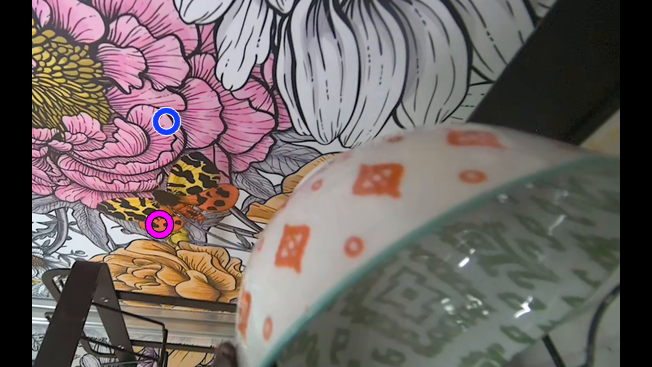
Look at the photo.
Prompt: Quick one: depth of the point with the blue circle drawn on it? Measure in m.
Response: 0.243

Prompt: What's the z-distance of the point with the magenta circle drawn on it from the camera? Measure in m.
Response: 0.361

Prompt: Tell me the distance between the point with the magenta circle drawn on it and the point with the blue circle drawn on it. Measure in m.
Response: 0.161

